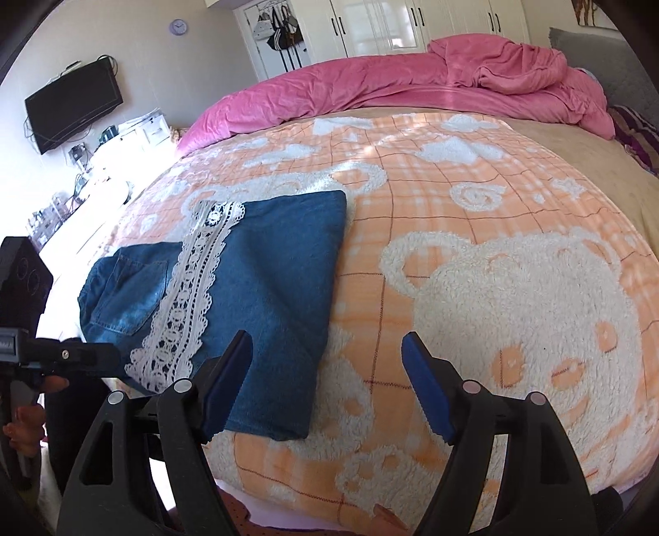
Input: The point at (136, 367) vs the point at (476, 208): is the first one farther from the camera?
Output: No
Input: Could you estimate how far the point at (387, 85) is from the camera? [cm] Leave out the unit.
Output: 61.9
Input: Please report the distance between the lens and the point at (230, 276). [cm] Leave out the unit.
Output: 19.8
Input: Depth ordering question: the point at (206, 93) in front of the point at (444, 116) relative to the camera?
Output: No
